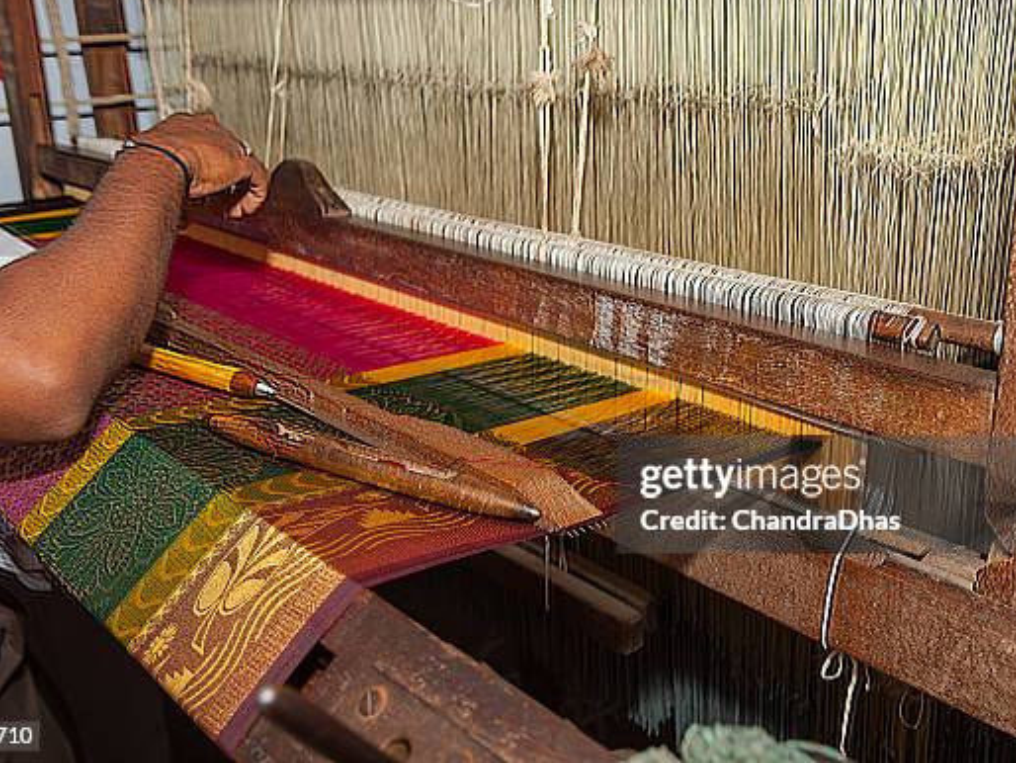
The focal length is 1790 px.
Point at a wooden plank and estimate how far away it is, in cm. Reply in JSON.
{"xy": [629, 317], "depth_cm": 208.9}
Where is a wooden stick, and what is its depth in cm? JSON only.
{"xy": [374, 467], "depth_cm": 190.2}
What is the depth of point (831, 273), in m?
2.06
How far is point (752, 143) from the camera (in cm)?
212.2
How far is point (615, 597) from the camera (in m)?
2.50
